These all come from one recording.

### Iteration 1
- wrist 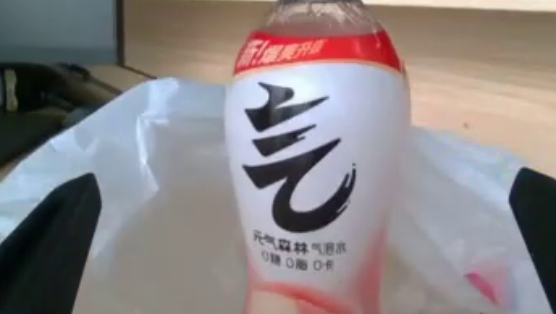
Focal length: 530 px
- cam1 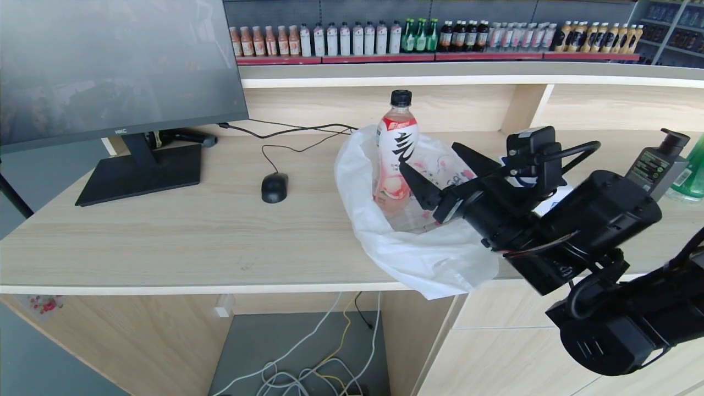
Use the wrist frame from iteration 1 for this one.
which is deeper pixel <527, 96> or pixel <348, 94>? pixel <527, 96>

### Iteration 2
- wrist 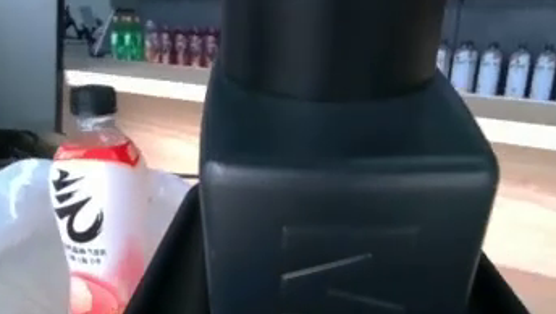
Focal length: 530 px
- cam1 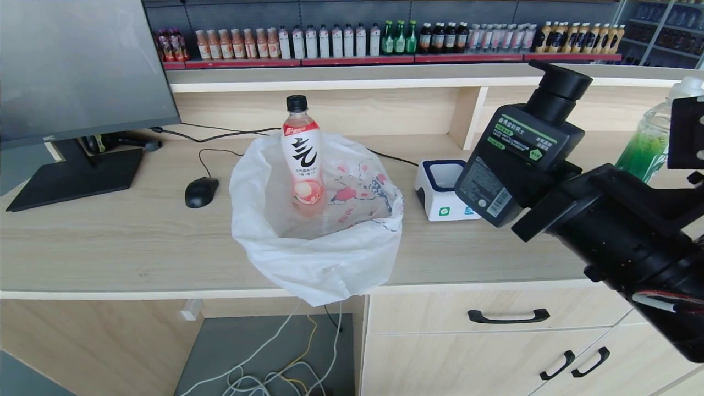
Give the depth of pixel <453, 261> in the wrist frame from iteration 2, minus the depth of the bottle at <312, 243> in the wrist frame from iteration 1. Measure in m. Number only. -0.119
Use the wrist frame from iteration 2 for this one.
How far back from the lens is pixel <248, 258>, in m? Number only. 0.064
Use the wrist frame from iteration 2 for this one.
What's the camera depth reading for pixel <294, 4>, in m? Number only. 0.066
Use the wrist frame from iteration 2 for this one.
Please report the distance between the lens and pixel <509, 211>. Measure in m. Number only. 0.557
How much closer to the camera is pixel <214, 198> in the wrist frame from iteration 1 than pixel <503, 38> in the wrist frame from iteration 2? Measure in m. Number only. 1.649
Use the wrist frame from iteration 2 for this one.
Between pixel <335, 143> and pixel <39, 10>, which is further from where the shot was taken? pixel <39, 10>
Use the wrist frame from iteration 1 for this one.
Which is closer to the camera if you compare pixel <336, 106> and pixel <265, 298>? pixel <336, 106>
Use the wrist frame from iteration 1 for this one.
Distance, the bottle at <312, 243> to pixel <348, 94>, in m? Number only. 0.054
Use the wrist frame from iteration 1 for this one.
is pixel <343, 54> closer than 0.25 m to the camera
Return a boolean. True
